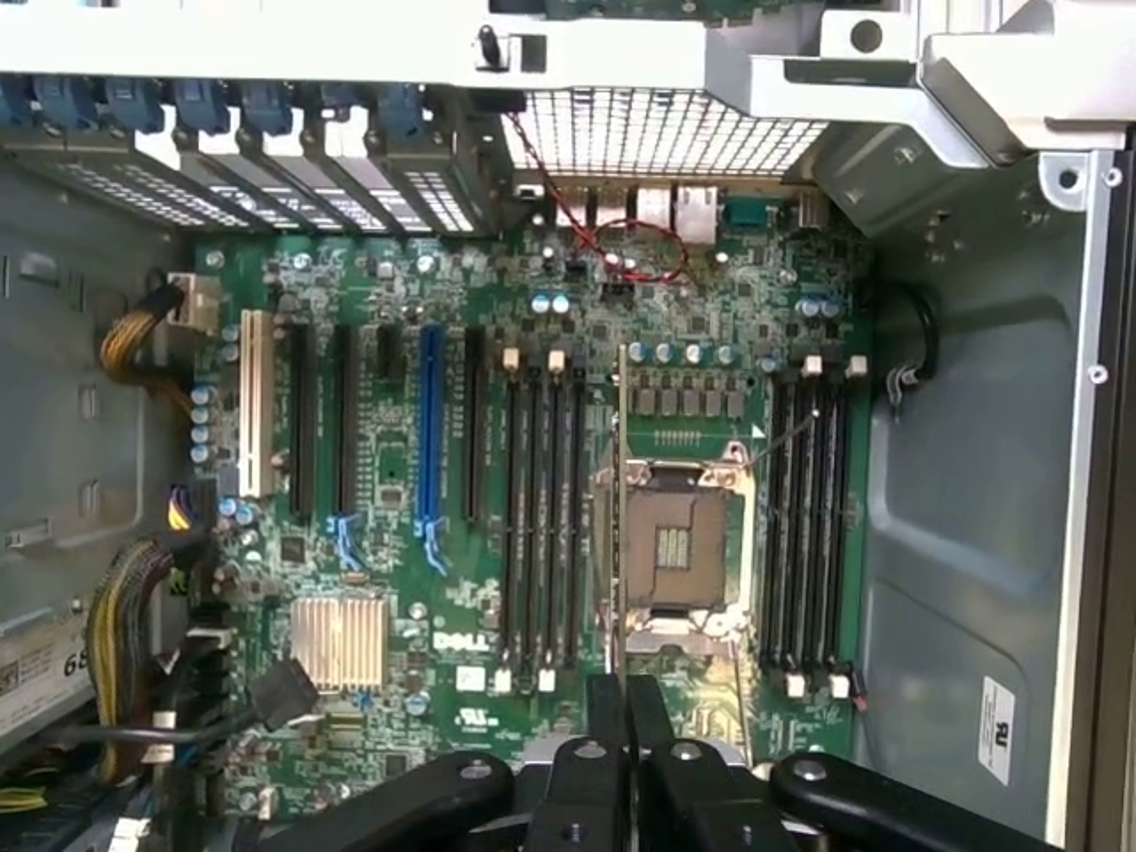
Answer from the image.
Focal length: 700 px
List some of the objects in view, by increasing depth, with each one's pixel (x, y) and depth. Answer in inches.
- yellow and black cable: [119, 348], 10.4 in
- black cable connector: [286, 693], 11.2 in
- white expansion slot: [256, 334], 12.5 in
- black RAM slot: [347, 339], 12.7 in
- black RAM slot: [302, 339], 12.7 in
- blue expansion slot: [432, 339], 12.7 in
- black RAM slot: [391, 366], 12.8 in
- black RAM slot: [474, 364], 12.9 in
- black RAM slot: [838, 428], 12.9 in
- black RAM slot: [579, 384], 12.9 in
- black RAM slot: [776, 462], 13.0 in
- black RAM slot: [813, 560], 13.0 in
- black RAM slot: [796, 508], 13.0 in
- silver heatsink: [341, 643], 13.0 in
- black RAM slot: [783, 572], 13.1 in
- black RAM slot: [554, 529], 13.1 in
- black RAM slot: [529, 584], 13.1 in
- green computer motherboard: [409, 451], 13.2 in
- black RAM slot: [508, 639], 13.2 in

